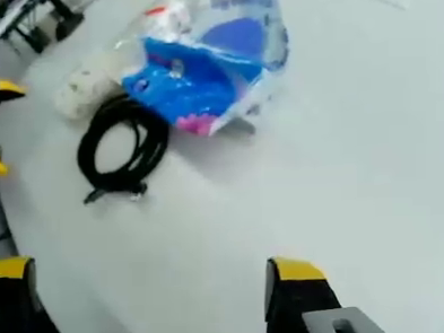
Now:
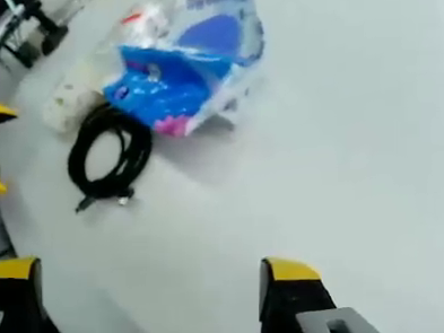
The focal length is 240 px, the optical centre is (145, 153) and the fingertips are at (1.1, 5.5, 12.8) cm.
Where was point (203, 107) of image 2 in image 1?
[230, 108]
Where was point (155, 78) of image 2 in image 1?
[178, 74]
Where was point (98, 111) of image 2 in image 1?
[114, 101]
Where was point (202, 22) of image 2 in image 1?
[226, 23]
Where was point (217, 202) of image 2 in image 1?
[231, 204]
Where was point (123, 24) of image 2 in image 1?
[146, 16]
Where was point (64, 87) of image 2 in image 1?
[82, 73]
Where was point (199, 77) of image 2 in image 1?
[225, 77]
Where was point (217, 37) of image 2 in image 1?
[241, 40]
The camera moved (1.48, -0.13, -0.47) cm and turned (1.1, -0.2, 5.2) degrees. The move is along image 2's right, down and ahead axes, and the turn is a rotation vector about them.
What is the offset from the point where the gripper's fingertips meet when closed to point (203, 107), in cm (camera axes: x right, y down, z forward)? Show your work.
Same point in image 1: (230, 108)
Lens distortion: too large to triangulate
Estimated depth ≈ 15.7 cm
Right of the camera ≈ 3.9 cm
Down from the camera ≈ -3.2 cm
Offset = (right, down, depth) − fingertips = (3.9, -3.2, 15.7) − (1.1, 5.5, 12.8) = (2.8, -8.7, 2.9) cm
Is that point where the fingertips would close? no
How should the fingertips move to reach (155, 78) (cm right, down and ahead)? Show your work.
Same point in image 1: (178, 74)
Lens distortion: small
With the camera's turn undone = (178, 74) rotated by (-1.1, 0.2, -5.2) degrees = (172, 76)
Parallax in x = 172 − 155 = 17 px
Pixels from centre = 172 − 145 = 27 px
Depth = (focal length × move right − pixels from centre × move ahead) ÷ parallax = (240 × 1.48 − 27 × (-0.47)) ÷ 17 = (355.2 − (-12.69)) ÷ 17 = 367.89 ÷ 17 = 21.6 cm
Right of the camera ≈ 0.9 cm
Down from the camera ≈ -7.0 cm
Offset = (right, down, depth) − fingertips = (0.9, -7.0, 21.6) − (1.1, 5.5, 12.8) = (-0.2, -12.5, 8.8) cm
Is that point where the fingertips would close? no
